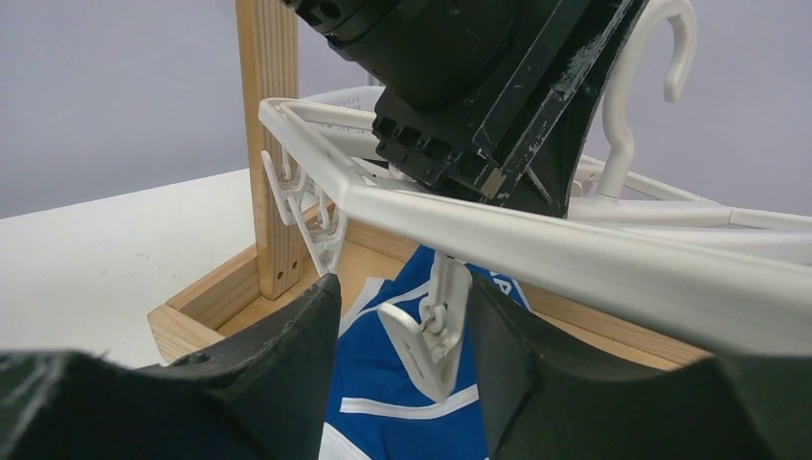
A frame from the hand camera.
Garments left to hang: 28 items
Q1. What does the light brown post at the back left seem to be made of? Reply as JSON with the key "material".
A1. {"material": "wood"}

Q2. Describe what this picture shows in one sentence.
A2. Two dark gripper fingers are in front of a white plastic hanging rack, with another black robot part reaching in from above and blue fabric with white stripes lying in a wooden tray behind.

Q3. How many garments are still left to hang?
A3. 28 items

Q4. what's the forward distance to the point @ <383, 384> from the fingertips along the gripper's pointing direction
Measure in mm. No need to be exact. Number only.
A4. 7

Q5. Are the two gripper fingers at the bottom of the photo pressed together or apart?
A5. They are apart, with a gap between them.

Q6. What direction, left or right, puts the gripper in line with the point @ <383, 384>?
A6. left

